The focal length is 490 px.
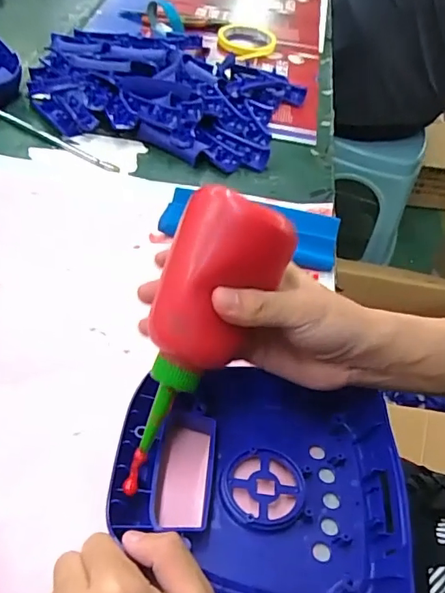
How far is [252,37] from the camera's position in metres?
0.875

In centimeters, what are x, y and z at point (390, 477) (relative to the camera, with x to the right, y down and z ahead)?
(11.2, 12.1, 32.0)

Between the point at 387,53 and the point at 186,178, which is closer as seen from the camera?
the point at 186,178

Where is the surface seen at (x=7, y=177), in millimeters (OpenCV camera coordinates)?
(-229, -123, 541)

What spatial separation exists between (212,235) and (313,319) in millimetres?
76

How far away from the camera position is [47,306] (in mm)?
420

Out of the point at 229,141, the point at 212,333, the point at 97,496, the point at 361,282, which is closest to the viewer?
the point at 212,333

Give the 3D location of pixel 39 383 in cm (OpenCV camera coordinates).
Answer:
(-13.8, 6.7, 36.2)

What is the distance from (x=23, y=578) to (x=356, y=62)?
1279 millimetres

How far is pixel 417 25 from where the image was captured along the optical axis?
1.257m

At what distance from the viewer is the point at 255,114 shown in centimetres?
68.1

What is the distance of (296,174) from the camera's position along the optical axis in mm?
618

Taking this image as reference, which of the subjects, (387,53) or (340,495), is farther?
(387,53)

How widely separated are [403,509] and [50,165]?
0.494 m

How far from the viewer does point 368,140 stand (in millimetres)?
1348

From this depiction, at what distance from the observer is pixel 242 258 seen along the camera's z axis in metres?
0.275

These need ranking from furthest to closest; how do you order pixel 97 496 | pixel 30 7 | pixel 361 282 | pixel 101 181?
pixel 361 282 → pixel 30 7 → pixel 101 181 → pixel 97 496

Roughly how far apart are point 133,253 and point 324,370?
0.238 m

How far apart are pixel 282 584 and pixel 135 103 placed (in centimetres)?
54.6

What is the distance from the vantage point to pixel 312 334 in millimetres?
292

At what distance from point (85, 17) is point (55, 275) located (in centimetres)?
60.9

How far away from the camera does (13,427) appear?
335mm
